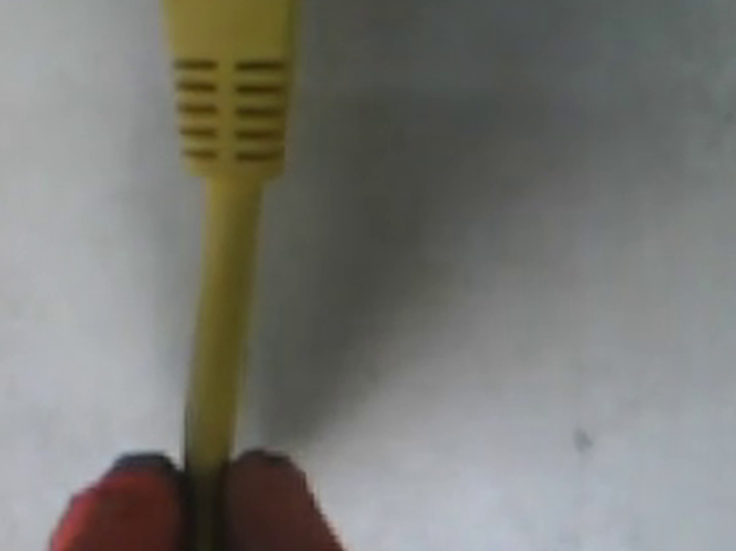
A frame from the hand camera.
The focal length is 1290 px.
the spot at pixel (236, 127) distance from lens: 11 cm
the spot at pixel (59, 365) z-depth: 14 cm
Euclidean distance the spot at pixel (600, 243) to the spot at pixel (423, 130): 2 cm
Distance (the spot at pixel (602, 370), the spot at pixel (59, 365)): 6 cm
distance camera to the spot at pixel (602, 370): 13 cm
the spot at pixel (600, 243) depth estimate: 13 cm
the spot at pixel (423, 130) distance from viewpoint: 13 cm
